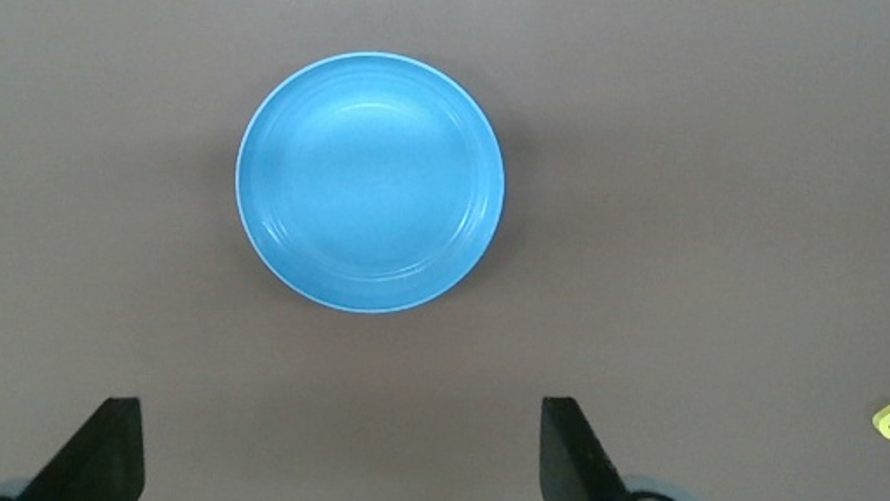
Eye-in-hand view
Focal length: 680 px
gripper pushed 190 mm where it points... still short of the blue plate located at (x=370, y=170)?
Yep.
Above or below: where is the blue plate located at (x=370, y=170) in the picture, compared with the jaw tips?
Above.
